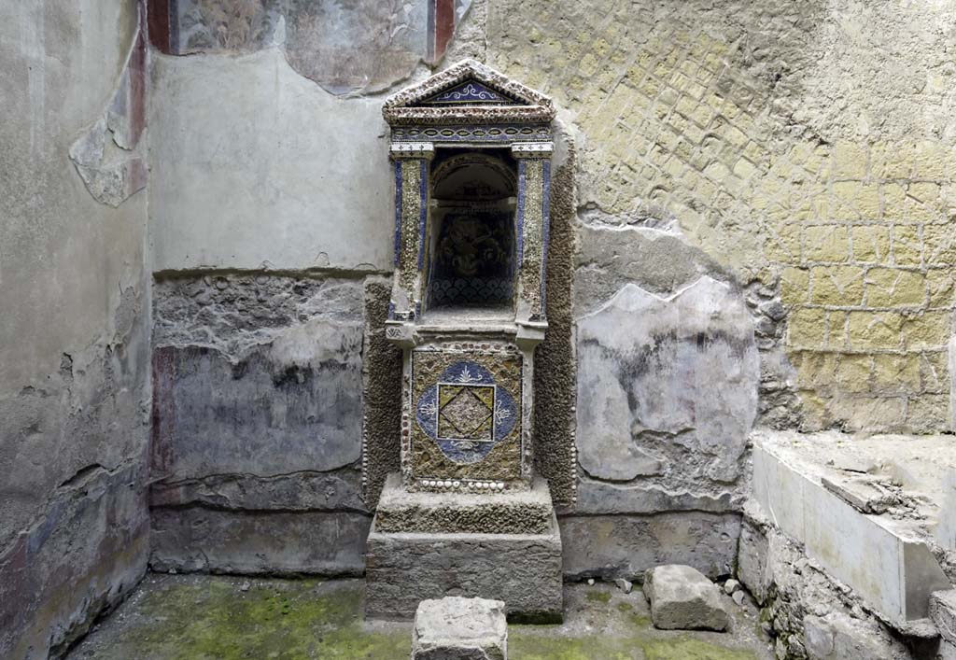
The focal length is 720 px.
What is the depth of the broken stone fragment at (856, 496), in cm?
224.8
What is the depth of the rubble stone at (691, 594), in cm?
274.8
